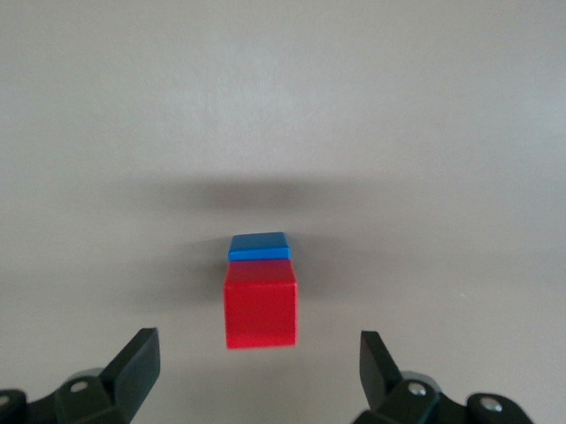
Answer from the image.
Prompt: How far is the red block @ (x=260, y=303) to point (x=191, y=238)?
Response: 11.6 centimetres.

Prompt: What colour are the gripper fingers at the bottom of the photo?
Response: Mostly black

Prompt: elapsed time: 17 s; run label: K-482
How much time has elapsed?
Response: The elapsed time is 17 seconds.

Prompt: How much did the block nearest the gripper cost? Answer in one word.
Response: Unknown

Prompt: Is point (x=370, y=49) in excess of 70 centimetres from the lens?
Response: No.

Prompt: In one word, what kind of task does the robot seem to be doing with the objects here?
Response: Manipulation

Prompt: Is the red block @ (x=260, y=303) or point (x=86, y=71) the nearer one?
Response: The red block @ (x=260, y=303).

